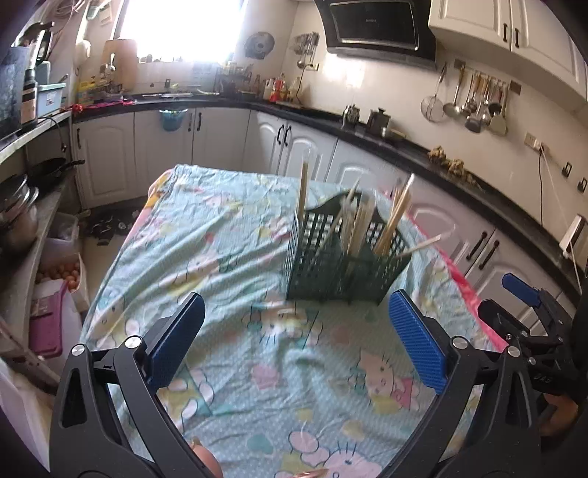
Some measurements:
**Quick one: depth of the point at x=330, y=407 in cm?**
21.0 cm

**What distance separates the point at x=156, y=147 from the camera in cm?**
116.9 cm

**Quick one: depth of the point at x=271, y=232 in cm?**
47.1 cm

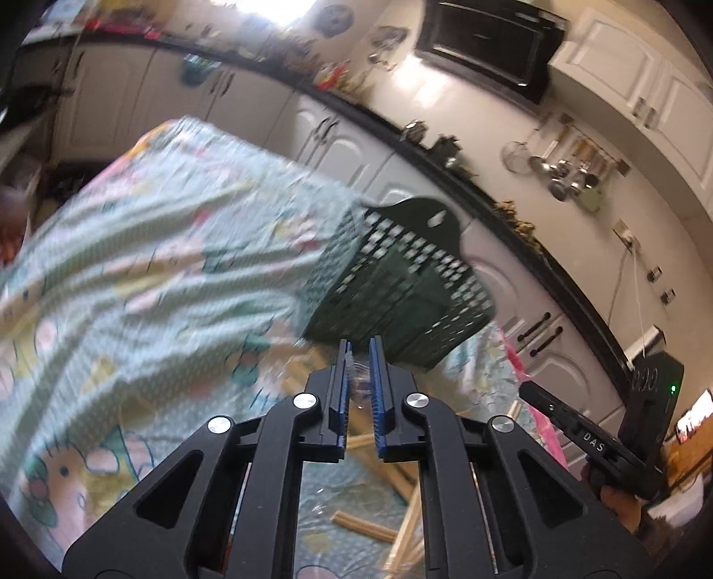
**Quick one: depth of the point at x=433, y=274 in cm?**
30.1 cm

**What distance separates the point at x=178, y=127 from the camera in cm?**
39.5 cm

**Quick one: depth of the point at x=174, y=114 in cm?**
91.7 cm

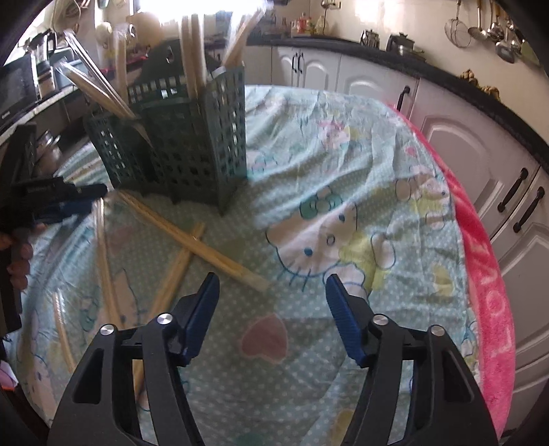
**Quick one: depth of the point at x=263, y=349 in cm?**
11.6 cm

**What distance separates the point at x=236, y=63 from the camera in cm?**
14.0 cm

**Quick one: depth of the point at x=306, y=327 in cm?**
12.6 cm

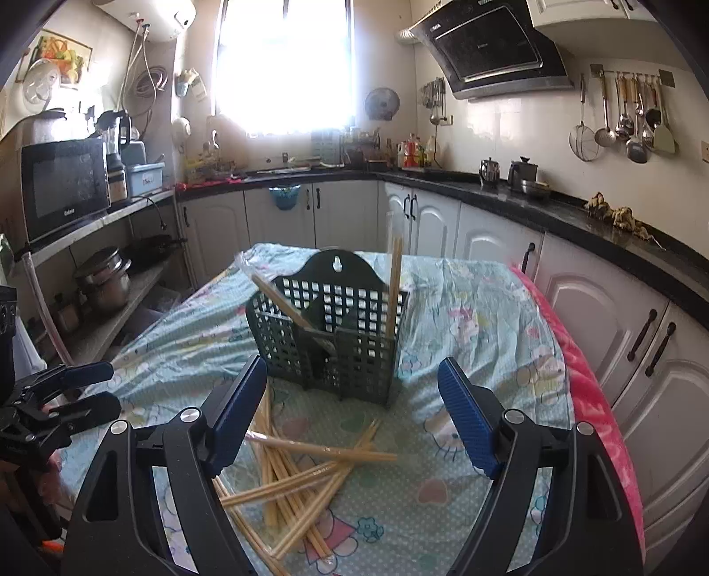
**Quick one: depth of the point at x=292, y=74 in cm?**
162.2 cm

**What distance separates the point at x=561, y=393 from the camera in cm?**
27.6 cm

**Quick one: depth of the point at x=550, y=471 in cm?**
18.7 cm

